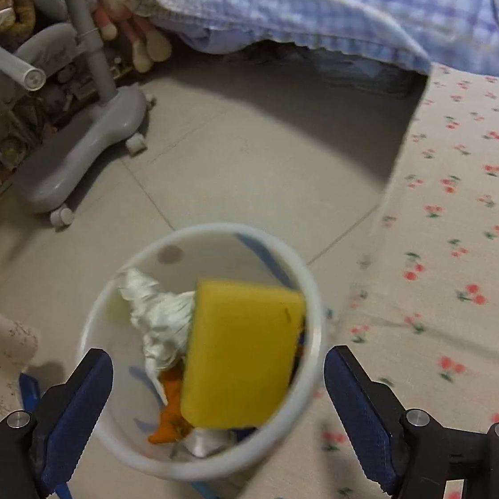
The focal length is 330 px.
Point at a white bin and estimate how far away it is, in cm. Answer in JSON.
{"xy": [211, 250], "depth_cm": 27.6}
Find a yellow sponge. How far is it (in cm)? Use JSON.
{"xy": [246, 328], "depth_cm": 18.2}
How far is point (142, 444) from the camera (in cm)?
21.1
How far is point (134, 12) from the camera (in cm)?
103.3
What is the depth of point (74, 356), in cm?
64.2
